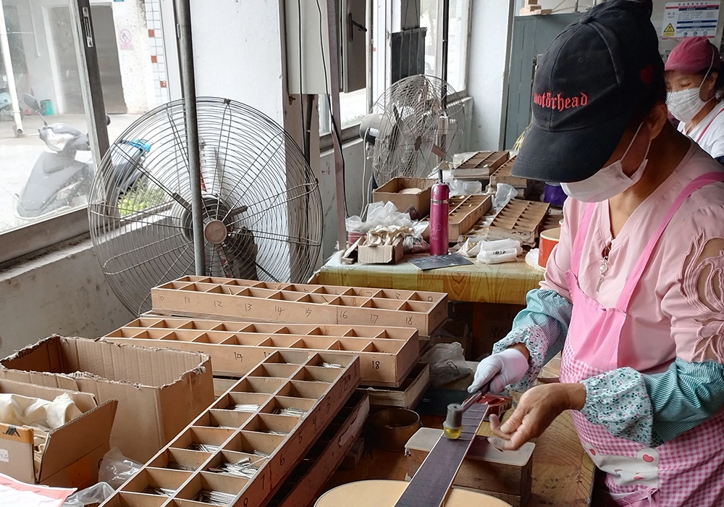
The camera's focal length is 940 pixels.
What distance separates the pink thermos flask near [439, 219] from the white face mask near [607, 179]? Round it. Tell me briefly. Around 114 centimetres.
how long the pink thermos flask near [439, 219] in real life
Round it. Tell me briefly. About 21 centimetres, I think.
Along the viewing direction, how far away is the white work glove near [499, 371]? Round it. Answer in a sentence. I'd estimate 171 centimetres.
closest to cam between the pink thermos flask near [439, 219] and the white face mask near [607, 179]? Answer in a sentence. The white face mask sits closer.
